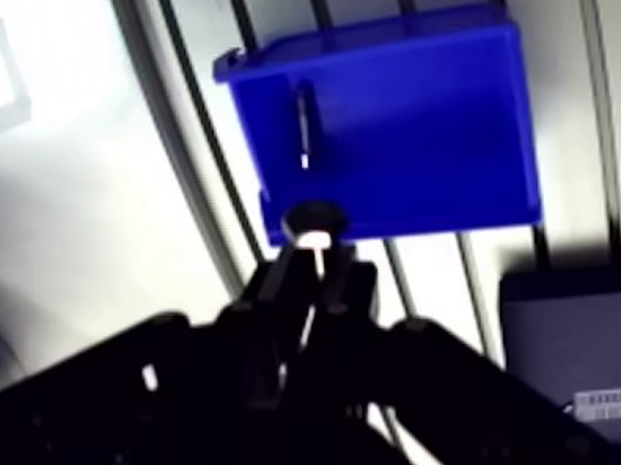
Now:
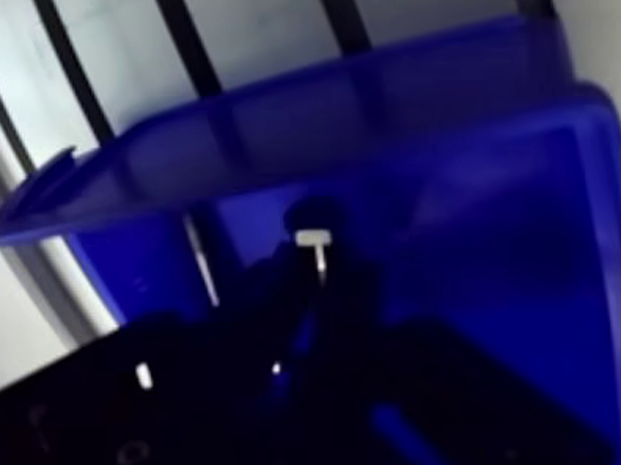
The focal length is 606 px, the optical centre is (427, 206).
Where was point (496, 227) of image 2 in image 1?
[468, 106]
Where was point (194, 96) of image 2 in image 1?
[315, 27]
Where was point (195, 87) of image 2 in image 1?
[317, 21]
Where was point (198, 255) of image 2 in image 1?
[302, 116]
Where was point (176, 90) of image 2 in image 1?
[304, 23]
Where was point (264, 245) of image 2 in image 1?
[340, 113]
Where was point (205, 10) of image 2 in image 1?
out of view
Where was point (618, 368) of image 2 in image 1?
[520, 139]
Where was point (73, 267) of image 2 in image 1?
[197, 133]
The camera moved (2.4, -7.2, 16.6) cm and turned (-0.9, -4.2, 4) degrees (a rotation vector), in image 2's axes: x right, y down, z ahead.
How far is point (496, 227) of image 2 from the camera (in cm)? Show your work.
Same point in image 1: (468, 106)
Lens distortion: small
Corrected for the turn = (468, 106) rotated by (0.9, 4.2, -4) degrees = (506, 91)
Shift in y = 91 - 227 = -136 px
Pixels from centre = 91 - 206 = -115 px
Depth = (focal length × move down - pixels from centre × move ahead) / shift = (606 × (-7.2) - (-115) × 16.6) / (-136) = (-4363.2 - (-1909)) / (-136) = -2454.2 / (-136) = 18.0 cm
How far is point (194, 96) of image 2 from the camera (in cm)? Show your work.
Same point in image 1: (315, 27)
Lens distortion: too large to triangulate
Depth ≈ 17.6 cm
